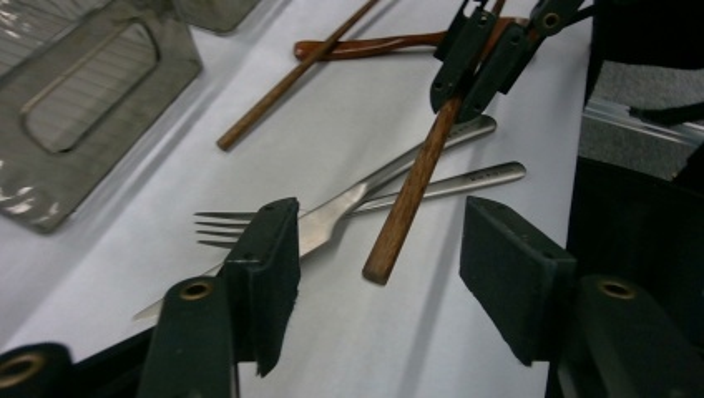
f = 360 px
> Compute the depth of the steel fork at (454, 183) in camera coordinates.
Depth: 21.4 cm.
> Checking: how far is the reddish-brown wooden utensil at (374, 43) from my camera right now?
26.8 cm or so.
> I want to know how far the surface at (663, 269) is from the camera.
Around 22.7 cm.
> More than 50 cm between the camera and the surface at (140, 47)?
no
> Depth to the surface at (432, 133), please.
Looks like 13.4 cm.
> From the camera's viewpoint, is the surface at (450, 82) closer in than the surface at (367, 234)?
yes
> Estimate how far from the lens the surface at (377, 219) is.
Estimated at 20.5 cm.
